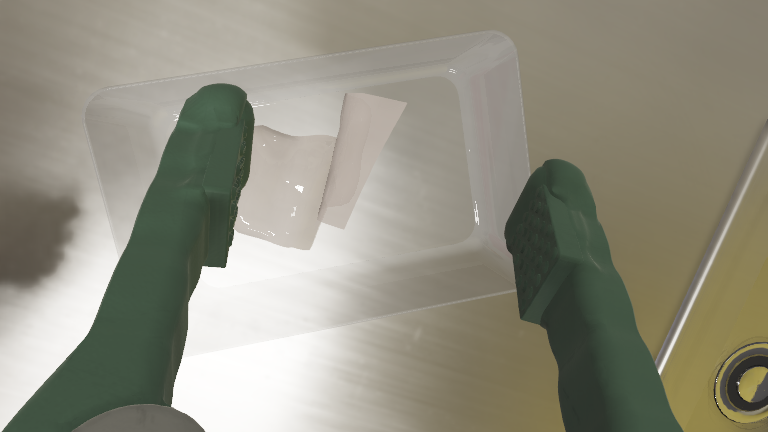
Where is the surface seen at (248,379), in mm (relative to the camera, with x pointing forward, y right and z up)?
(269, -74, -90)

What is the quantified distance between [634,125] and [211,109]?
23.9cm

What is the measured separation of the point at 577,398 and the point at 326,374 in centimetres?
20.3

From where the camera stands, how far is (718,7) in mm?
265

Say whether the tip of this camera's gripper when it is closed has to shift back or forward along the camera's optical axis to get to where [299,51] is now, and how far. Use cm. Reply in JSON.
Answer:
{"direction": "forward", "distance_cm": 10.9}

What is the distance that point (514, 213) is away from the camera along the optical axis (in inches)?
5.45

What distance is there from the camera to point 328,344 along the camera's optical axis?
0.271 meters

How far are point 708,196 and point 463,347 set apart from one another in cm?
16.6

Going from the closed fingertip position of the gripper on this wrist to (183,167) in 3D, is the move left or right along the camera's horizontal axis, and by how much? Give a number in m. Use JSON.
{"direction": "left", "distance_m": 0.042}

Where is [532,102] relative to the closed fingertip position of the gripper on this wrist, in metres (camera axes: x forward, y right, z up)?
(0.127, 0.078, 0.049)

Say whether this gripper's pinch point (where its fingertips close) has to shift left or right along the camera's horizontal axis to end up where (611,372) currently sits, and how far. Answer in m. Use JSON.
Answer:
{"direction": "right", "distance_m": 0.038}

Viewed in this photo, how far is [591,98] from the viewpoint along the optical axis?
0.870 feet

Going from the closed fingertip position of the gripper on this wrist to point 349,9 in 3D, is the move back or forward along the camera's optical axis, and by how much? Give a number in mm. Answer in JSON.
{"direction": "forward", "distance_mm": 108}

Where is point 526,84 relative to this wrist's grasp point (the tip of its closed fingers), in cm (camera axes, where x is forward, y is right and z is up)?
(12.5, 7.4, 5.8)

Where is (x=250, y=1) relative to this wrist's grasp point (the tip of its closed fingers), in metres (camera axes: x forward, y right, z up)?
(0.102, -0.066, 0.092)

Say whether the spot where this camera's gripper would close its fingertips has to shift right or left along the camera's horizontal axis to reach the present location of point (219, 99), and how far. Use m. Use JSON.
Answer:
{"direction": "left", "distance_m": 0.040}

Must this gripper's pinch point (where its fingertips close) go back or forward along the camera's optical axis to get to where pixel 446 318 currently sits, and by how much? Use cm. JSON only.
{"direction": "forward", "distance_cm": 14.1}

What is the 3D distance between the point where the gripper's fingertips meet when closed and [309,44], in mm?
137

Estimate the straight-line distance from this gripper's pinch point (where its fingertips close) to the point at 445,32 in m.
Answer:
0.144

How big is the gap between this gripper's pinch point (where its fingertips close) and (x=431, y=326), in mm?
161
